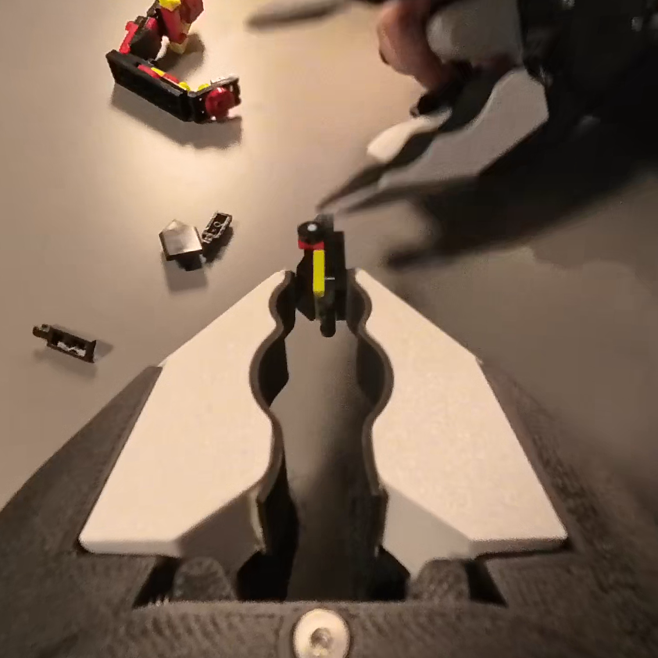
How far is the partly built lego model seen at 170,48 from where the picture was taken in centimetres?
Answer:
About 27.6 cm.
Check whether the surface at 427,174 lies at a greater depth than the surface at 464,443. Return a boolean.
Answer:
true
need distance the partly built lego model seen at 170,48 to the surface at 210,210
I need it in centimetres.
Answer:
About 13.3 cm.
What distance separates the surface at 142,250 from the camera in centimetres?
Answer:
Close to 19.8 cm.
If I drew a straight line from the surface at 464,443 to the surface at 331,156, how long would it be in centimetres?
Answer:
My estimate is 20.7 cm.
